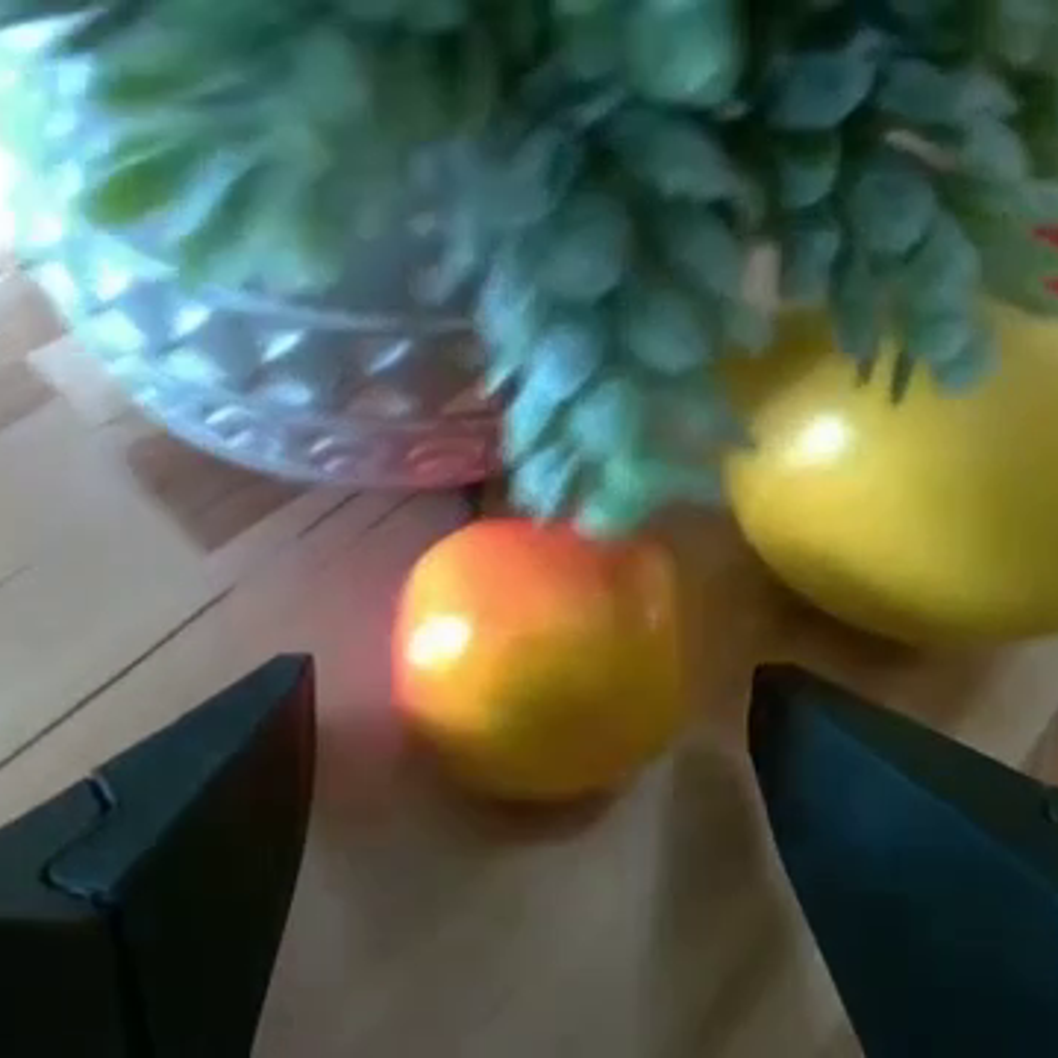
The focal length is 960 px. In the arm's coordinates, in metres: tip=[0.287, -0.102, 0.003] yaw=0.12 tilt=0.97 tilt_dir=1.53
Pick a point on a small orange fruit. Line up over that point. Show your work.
Small orange fruit: pixel (533, 653)
Going straight down, the gripper lands at: (532, 703)
Gap right in the image ~ -0.005 m
Gap up in the image ~ -0.001 m
Image right, in the arm's axes = (cos(yaw), sin(yaw)) = (cos(0.12), sin(0.12)) = (0.993, 0.120)
Image up, in the arm's axes = (-sin(yaw), cos(yaw)) = (-0.120, 0.993)
Move = gap right * image right + gap up * image up = -0.005 * (0.993, 0.120) + (-0.001) * (-0.120, 0.993) = (-0.005, -0.002) m
New position = tip + move = (0.287, -0.102) + (-0.005, -0.002) = (0.282, -0.104) m
Distance to move = sqrt((-0.005)**2 + (-0.002)**2) = 0.005 m
Lined up before the move (within 0.02 m)? 0.005 < 0.02, so yes
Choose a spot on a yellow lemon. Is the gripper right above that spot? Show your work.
Yellow lemon: pixel (983, 483)
Going straight down, the gripper lands at: (532, 703)
Gap right in the image ~ 0.040 m
Gap up in the image ~ 0.015 m
Image right, in the arm's axes = (cos(yaw), sin(yaw)) = (cos(0.12), sin(0.12)) = (0.993, 0.120)
Image up, in the arm's axes = (-sin(yaw), cos(yaw)) = (-0.120, 0.993)
Move = gap right * image right + gap up * image up = 0.040 * (0.993, 0.120) + 0.015 * (-0.120, 0.993) = (0.038, 0.020) m
New position = tip + move = (0.287, -0.102) + (0.038, 0.020) = (0.325, -0.082) m
Distance to move = sqrt(0.038**2 + 0.020**2) = 0.043 m
Lined up (within 0.02 m)? 0.043 >= 0.02, so no
